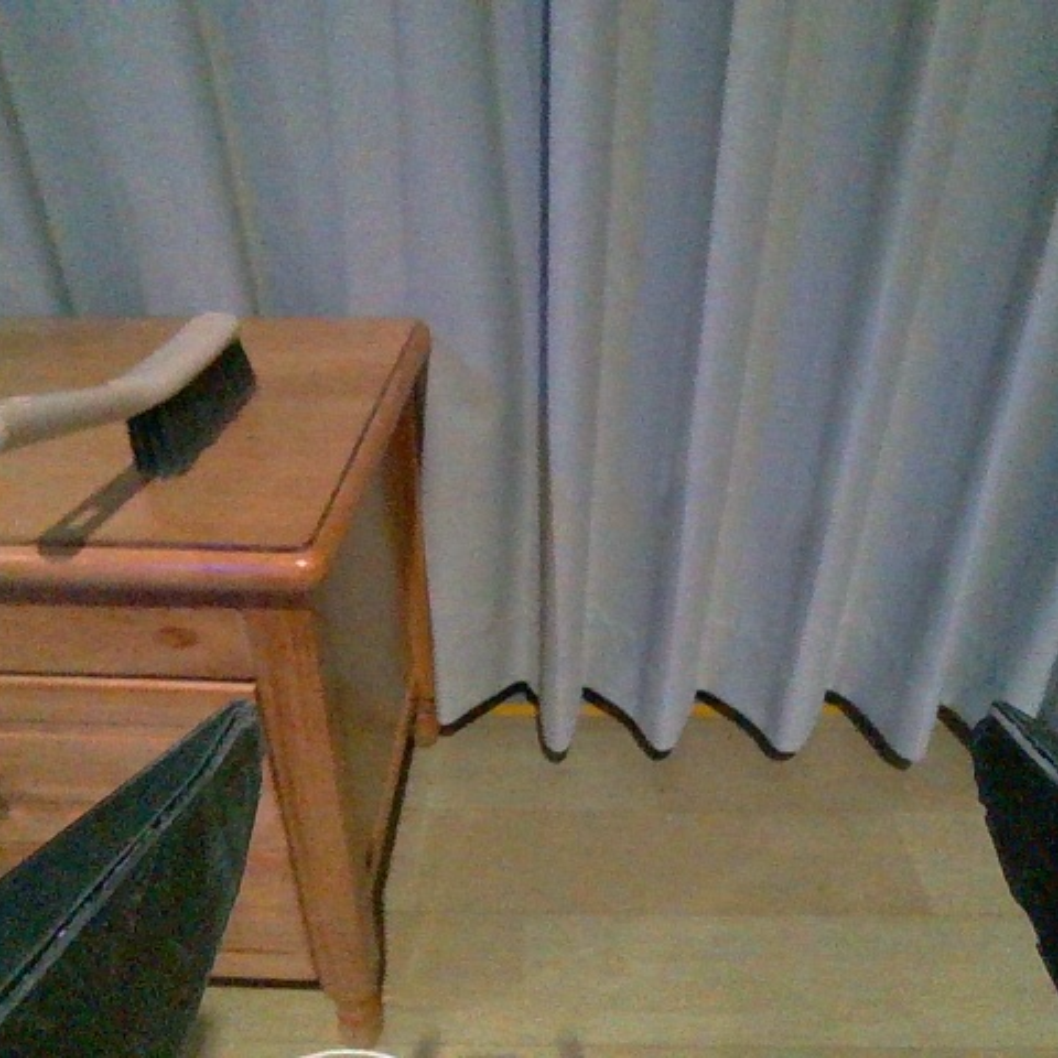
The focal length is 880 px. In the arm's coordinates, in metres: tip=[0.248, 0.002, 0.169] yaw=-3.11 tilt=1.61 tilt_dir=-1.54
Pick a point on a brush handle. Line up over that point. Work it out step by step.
Brush handle: pixel (7, 424)
Where the gripper would land: below the image
Gap right in the image ≈ -0.256 m
Gap up in the image ≈ 0.299 m
Image right, in the arm's axes = (cos(yaw), sin(yaw)) = (cos(-3.11), sin(-3.11)) = (-1.000, -0.032)
Image up, in the arm's axes = (-sin(yaw), cos(yaw)) = (0.032, -1.000)
Move = gap right × image right + gap up × image up = -0.256 × (-1.000, -0.032) + 0.299 × (0.032, -1.000) = (0.266, -0.291) m
Goal = tip + move = (0.248, 0.002) + (0.266, -0.291) = (0.514, -0.289) m
Length of the move = √(0.266² + (-0.291)²) = 0.394 m
Lined up before the move (within 0.02 m)? 0.394 ≥ 0.02, so no
